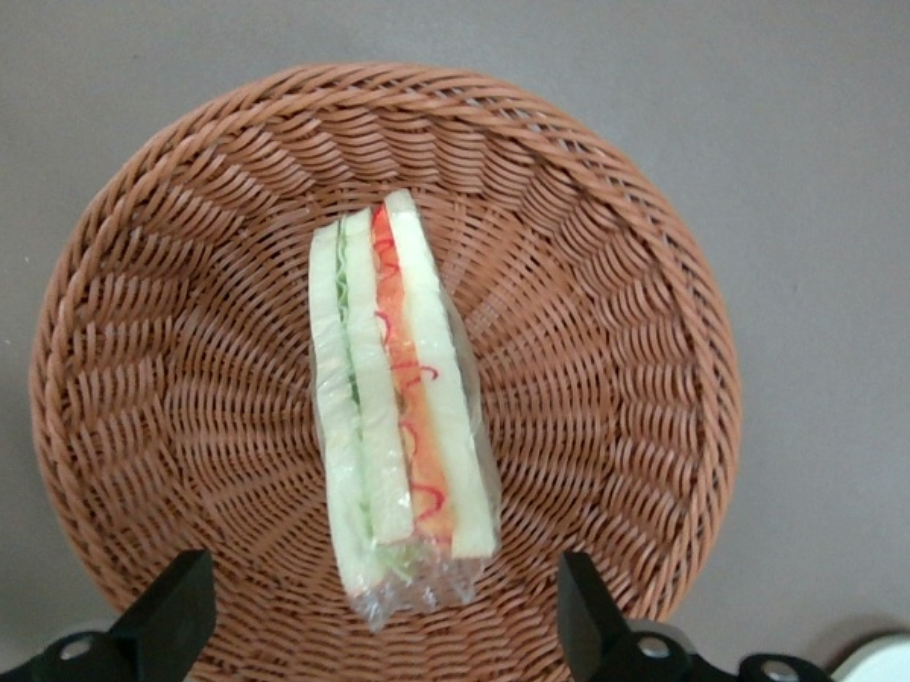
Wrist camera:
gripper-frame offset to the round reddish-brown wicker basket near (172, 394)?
left by 0.114 m, up by 0.021 m, forward by 0.128 m
